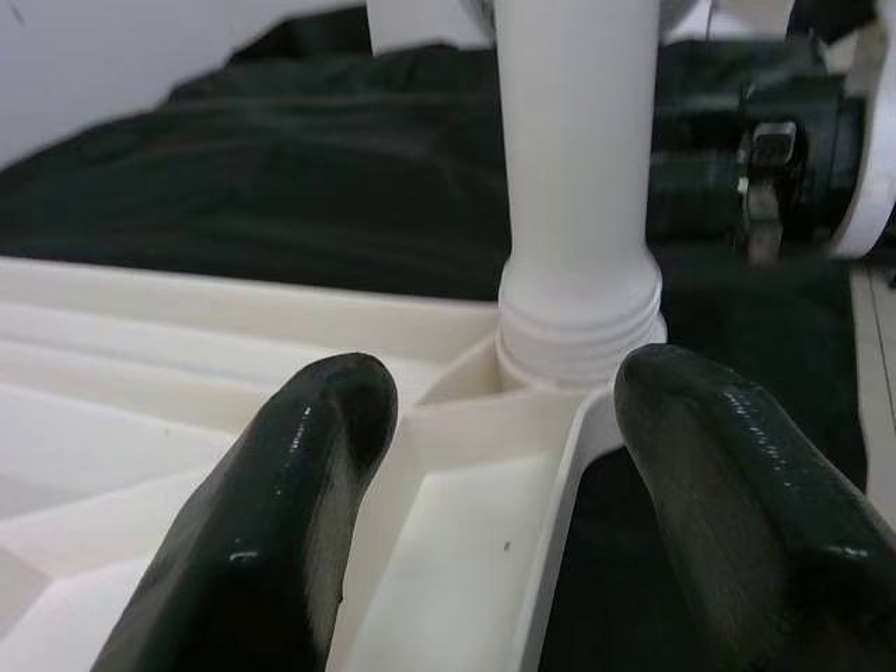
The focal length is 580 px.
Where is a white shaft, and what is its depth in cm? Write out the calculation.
Location: (580, 287)
Endpoints: (509, 193), (645, 192)
Apparent span = √((645 - 509)² + (193 - 192)²) = 136 px
Physical span ≈ 4.3 cm
Distance from the camera = focal length × physical span / apparent span = 580 × 4.3 / 136 = 18.3 cm
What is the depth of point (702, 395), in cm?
7.4
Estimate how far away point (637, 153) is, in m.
0.173
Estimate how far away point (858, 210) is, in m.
0.190
